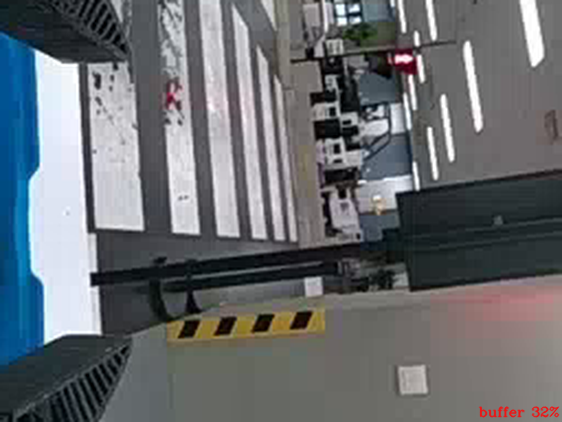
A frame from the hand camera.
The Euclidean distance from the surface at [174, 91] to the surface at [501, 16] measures 3.8 meters.
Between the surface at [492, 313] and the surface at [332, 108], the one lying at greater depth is the surface at [332, 108].
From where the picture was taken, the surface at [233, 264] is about 1.6 meters away.
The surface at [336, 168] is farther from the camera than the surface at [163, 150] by 7.3 meters.
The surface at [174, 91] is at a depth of 2.9 meters.
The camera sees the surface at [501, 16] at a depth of 4.9 meters.
